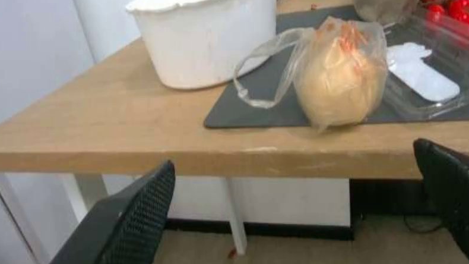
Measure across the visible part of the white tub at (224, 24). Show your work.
Physical span ≈ 18.4 cm
Edges: (148, 50), (276, 7)
Span in the image = √((276 - 148)² + (50 - 7)²) = 135 px
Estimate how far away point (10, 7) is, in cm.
81.6
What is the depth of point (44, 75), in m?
0.912
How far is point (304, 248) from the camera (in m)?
1.079
